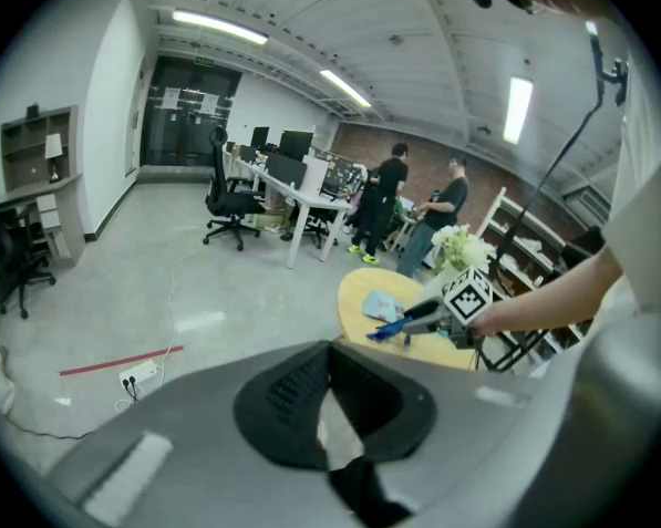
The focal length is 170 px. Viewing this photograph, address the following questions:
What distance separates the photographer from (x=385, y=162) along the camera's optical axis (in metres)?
1.99

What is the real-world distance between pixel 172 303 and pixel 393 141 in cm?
469.8

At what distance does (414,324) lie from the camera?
0.34 metres

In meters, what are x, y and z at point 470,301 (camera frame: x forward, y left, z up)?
(0.249, -0.250, -0.068)

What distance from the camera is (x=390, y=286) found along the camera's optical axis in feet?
2.27

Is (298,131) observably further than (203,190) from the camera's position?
No

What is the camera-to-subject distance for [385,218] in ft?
7.42

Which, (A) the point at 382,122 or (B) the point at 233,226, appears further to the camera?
(A) the point at 382,122

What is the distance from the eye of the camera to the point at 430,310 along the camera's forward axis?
1.196ft

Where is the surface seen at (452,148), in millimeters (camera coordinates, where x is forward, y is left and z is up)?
(2525, -2466, 2288)

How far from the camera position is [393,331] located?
0.39 metres

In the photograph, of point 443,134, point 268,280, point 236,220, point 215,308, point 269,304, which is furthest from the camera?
point 443,134

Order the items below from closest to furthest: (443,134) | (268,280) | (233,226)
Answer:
(268,280), (233,226), (443,134)

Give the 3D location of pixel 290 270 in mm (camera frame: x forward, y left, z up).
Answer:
(1654, 402, -67)

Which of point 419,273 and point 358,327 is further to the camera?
point 419,273

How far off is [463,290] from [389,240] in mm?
3177

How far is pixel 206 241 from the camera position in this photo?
4.709 ft

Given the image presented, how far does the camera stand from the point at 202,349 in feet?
2.48

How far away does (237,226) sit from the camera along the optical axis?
5.541 feet

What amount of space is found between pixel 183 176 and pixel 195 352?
11.872ft

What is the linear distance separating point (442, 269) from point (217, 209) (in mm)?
1700

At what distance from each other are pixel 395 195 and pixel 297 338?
2.12 metres

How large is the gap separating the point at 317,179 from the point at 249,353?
1351 millimetres
